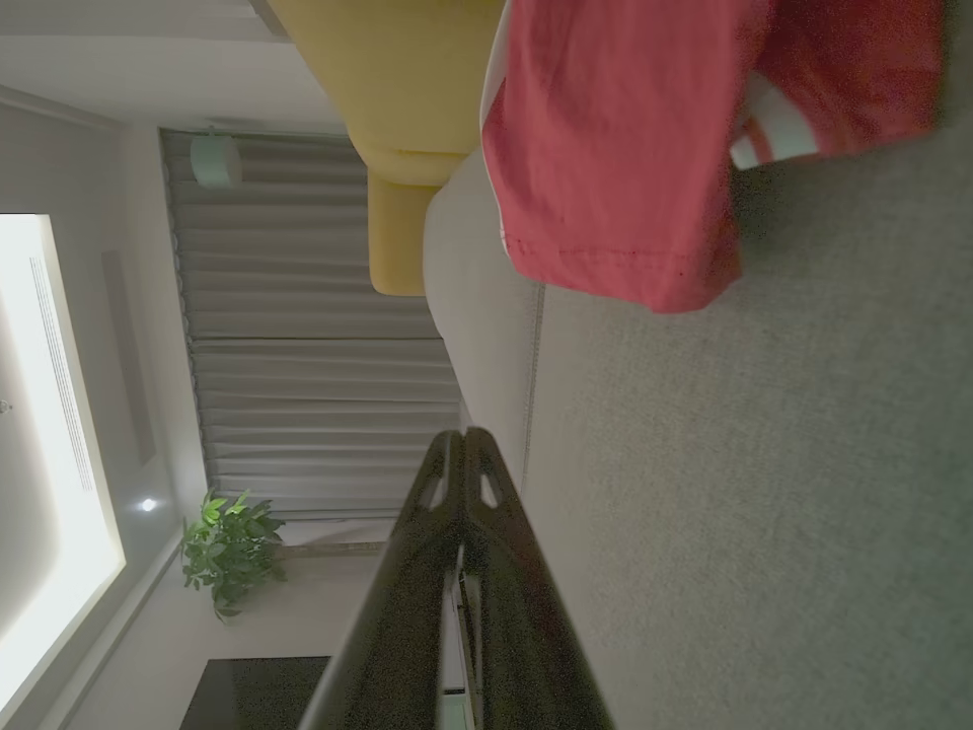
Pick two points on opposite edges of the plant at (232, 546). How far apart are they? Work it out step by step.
Real span: about 76.2 cm
Endpoints: (231, 505), (235, 615)
Span in the image = sqrt((235 - 231)^2 + (615 - 505)^2) = 110 px
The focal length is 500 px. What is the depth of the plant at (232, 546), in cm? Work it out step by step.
Distance = focal length * real span / span in the image = 500 * 76.2 / 110 = 346.4 cm
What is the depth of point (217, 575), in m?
3.430
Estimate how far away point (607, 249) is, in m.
0.183
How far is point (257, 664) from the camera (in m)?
2.841
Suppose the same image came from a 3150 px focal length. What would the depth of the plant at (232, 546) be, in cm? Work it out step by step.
Distance = focal length * real span / span in the image = 3150 * 76.2 / 110 = 2182.1 cm
